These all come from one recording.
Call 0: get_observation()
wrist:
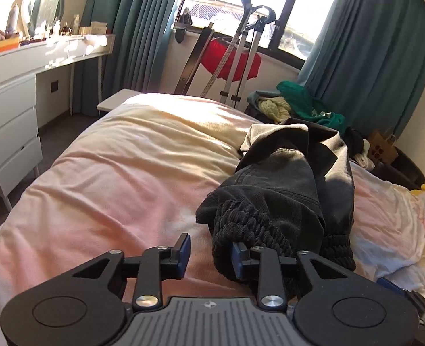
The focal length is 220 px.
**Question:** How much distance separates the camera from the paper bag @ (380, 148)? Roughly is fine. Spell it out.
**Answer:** One hundred forty-five centimetres.

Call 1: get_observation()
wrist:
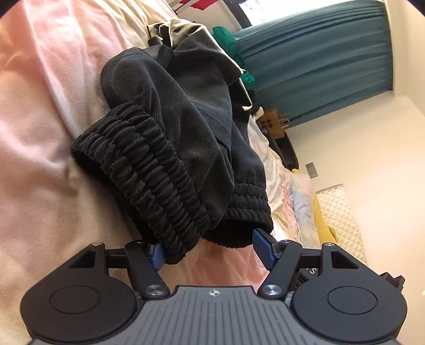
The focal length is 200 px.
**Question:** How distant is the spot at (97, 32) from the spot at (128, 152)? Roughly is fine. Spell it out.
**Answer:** Eighteen centimetres.

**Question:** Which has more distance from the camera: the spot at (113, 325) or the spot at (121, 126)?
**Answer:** The spot at (121, 126).

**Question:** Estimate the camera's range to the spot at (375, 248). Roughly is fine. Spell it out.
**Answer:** One hundred nineteen centimetres.

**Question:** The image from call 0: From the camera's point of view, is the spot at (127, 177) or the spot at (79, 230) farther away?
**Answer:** The spot at (127, 177).

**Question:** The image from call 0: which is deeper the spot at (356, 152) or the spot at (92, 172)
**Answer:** The spot at (356, 152).

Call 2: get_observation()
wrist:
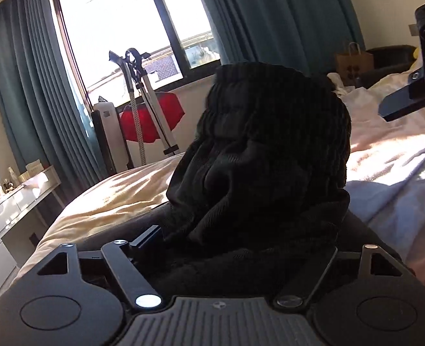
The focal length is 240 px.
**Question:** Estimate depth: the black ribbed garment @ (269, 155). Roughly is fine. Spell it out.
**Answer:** Twelve centimetres.

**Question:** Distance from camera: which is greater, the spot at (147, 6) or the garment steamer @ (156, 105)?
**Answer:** The spot at (147, 6).

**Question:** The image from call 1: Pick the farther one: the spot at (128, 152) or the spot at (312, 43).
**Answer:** The spot at (312, 43).

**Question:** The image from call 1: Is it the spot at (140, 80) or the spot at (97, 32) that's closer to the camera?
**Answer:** The spot at (140, 80).

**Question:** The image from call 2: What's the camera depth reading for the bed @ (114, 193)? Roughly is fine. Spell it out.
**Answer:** Fifty-three centimetres.

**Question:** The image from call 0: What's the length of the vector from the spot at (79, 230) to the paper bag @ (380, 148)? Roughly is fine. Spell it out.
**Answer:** Two hundred six centimetres.

